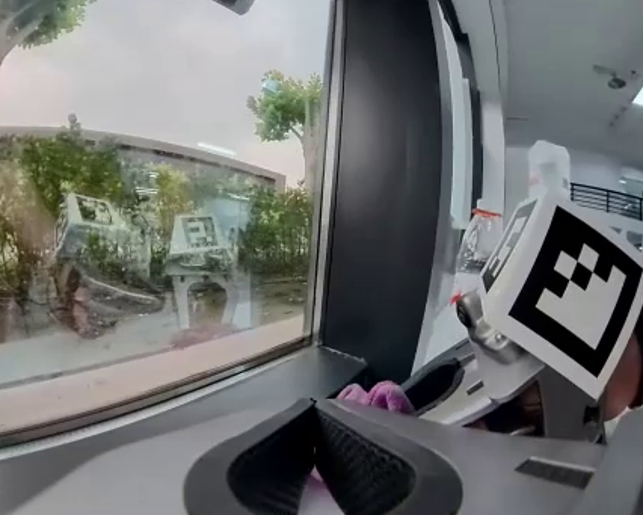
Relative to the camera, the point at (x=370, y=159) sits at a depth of 22.6 cm.
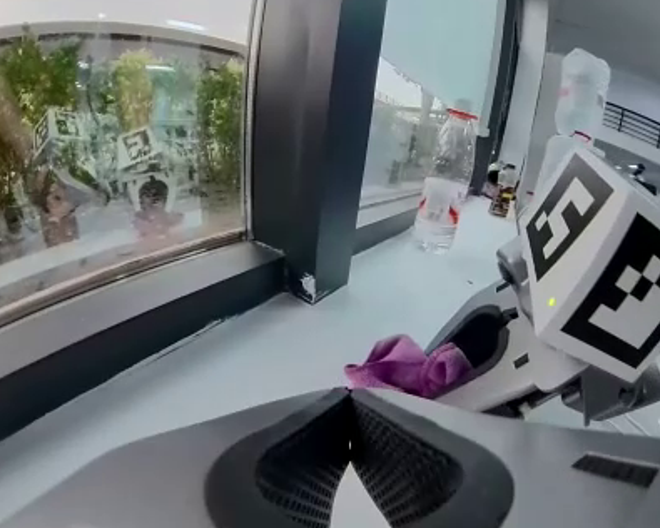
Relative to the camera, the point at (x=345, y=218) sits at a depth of 28.5 cm.
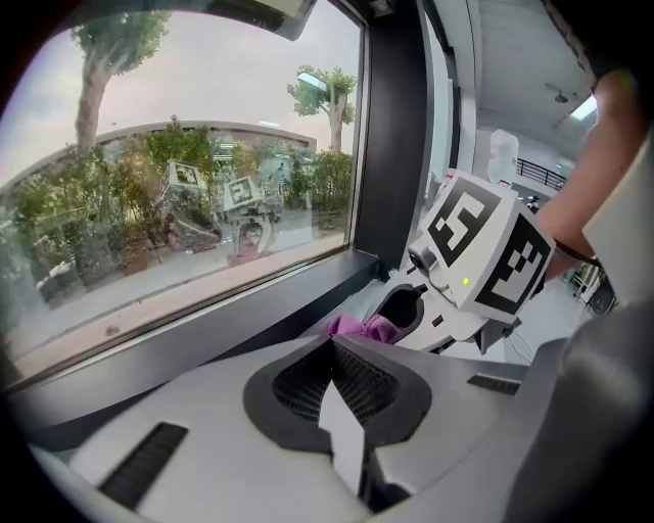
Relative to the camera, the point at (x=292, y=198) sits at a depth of 23.0 cm.
